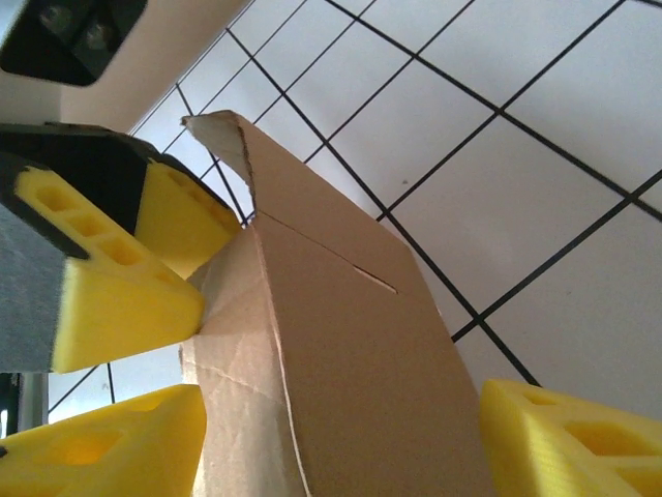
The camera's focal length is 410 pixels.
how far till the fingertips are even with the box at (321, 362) ~1.7 centimetres
